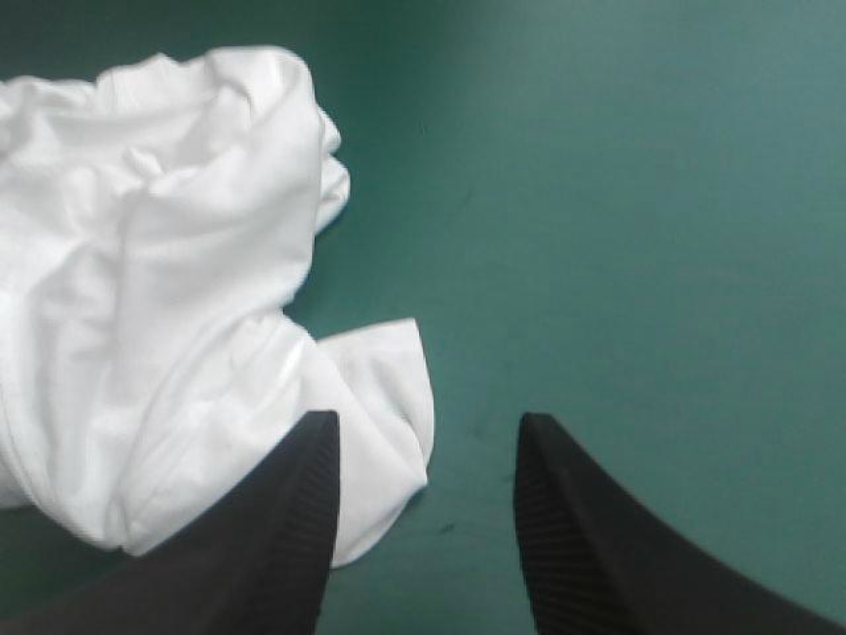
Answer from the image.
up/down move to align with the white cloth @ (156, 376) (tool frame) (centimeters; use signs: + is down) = 5
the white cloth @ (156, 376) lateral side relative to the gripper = left
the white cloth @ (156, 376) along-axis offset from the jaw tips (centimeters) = 13
